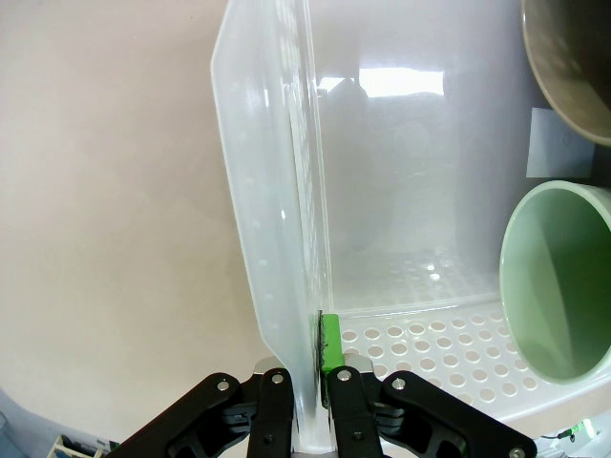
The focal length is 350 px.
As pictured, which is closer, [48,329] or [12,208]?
[12,208]

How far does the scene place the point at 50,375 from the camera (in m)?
0.255

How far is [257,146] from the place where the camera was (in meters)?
0.079

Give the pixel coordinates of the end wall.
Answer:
(287, 239)

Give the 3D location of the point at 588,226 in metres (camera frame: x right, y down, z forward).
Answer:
(0.161, -0.004, 0.150)

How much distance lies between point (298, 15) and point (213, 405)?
16.0cm

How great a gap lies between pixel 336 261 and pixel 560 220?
13.0cm

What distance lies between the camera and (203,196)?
0.547 ft

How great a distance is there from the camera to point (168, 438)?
0.246 ft

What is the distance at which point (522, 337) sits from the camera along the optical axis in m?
0.155

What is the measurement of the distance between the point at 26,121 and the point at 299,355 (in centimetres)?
20.0

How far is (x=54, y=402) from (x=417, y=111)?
1.423ft

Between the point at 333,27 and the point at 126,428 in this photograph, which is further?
the point at 126,428

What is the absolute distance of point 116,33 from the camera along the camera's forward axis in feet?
0.427

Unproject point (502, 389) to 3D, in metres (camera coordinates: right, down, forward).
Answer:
(0.103, 0.082, 0.148)

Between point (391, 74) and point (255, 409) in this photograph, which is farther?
point (391, 74)

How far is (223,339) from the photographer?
0.683 feet

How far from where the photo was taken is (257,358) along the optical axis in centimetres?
21.4
